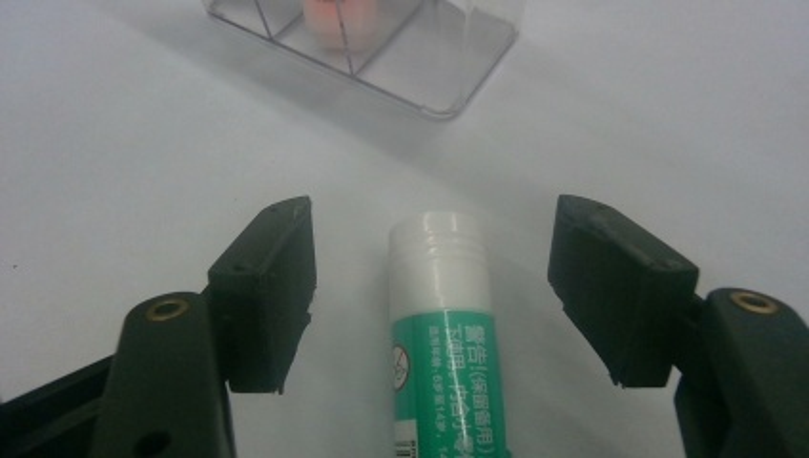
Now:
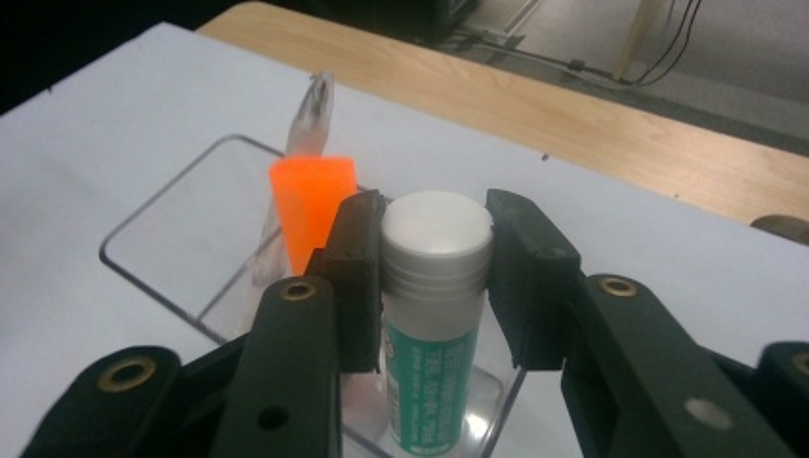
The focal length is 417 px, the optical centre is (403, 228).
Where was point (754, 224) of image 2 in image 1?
out of view
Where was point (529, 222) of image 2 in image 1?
on the gripper
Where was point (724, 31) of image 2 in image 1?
out of view
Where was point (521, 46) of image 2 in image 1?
out of view
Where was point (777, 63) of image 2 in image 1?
out of view
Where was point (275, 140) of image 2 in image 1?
out of view
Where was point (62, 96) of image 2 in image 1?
out of view
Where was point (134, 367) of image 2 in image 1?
on the gripper
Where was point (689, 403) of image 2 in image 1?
on the gripper
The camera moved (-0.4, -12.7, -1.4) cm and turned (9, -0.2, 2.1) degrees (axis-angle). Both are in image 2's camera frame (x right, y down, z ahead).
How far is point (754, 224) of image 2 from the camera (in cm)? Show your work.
Same point in image 1: out of view, so can't triangulate
Depth by eye ≈ 25.7 cm
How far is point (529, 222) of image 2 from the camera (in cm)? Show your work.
Same point in image 1: it moves with the camera, so can't triangulate
Depth by eye ≈ 8.7 cm
